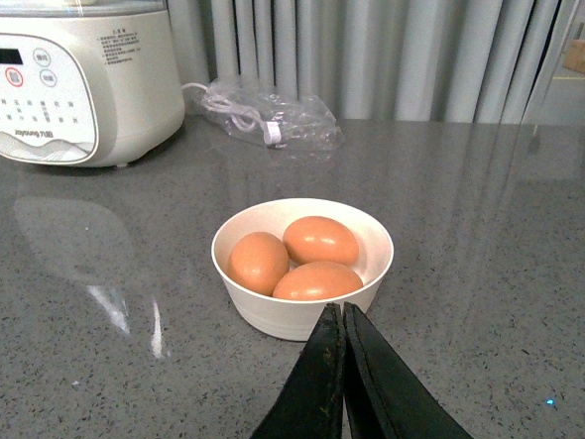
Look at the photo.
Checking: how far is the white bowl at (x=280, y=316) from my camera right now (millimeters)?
Somewhere near 223 millimeters.
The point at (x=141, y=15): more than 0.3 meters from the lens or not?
yes
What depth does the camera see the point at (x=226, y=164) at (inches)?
19.5 inches from the camera.
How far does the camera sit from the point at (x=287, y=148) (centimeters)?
Estimated at 54.0 centimeters.
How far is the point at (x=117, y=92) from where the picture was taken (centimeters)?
I'd say 42.3 centimeters.
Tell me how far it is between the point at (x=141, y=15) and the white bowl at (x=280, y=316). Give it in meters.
Roughly 0.381 meters in a straight line.
